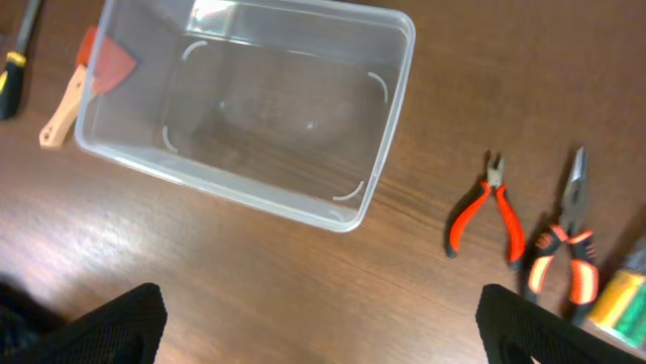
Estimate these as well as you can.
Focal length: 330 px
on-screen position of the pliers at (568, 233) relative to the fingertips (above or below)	above
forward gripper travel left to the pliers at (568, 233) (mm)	186
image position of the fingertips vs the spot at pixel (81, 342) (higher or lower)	higher
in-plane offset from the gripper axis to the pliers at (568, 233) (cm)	23.1 right and 9.9 down
